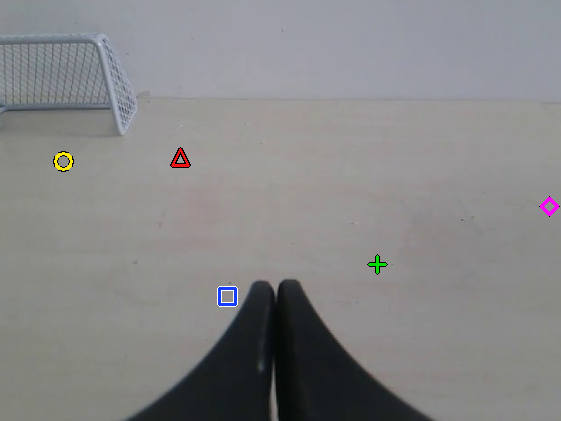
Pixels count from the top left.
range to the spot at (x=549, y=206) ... 44.4 centimetres.
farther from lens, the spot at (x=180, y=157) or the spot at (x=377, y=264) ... The spot at (x=180, y=157).
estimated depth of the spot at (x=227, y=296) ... 35.2 centimetres.
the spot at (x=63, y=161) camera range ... 52.0 centimetres.
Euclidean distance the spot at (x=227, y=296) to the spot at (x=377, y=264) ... 12.9 centimetres.
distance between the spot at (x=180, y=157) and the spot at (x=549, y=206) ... 39.9 centimetres.
